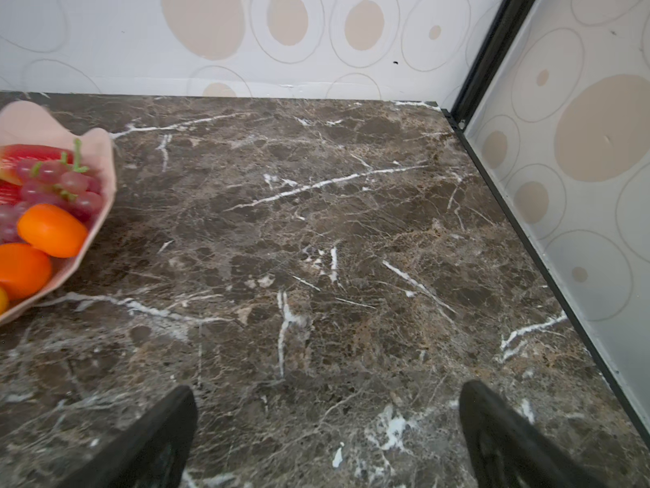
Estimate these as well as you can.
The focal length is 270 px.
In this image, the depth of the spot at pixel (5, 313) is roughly 17.5 cm.
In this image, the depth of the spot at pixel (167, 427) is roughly 8.0 cm.
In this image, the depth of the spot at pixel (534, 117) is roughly 37.6 cm.
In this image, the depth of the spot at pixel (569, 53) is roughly 32.7 cm.
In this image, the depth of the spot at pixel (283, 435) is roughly 20.5 cm.
